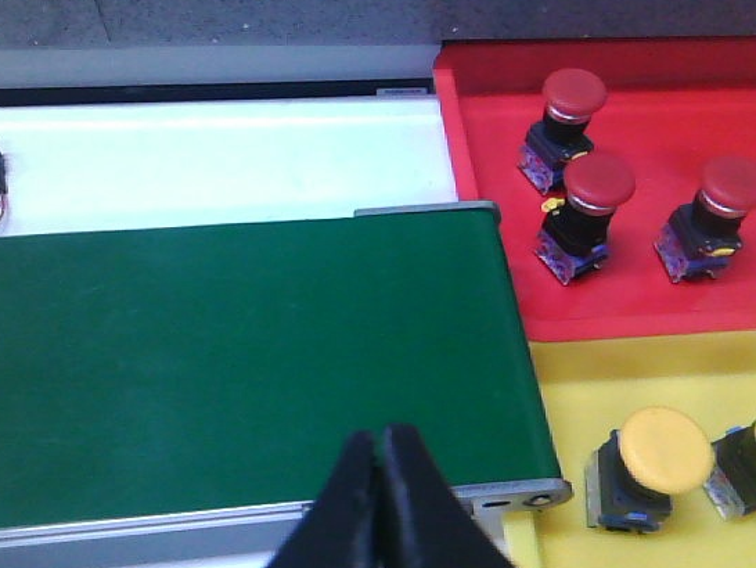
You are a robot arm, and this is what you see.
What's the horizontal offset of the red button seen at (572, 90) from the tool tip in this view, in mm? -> right by 111 millimetres
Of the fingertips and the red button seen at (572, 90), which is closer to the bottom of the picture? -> the fingertips
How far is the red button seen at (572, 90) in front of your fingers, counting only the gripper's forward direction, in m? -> 0.33 metres
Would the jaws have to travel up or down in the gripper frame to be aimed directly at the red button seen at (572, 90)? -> up
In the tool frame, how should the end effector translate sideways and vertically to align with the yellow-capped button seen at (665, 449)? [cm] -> right by 12 centimetres / down by 9 centimetres
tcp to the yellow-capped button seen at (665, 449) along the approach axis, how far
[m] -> 0.15 metres
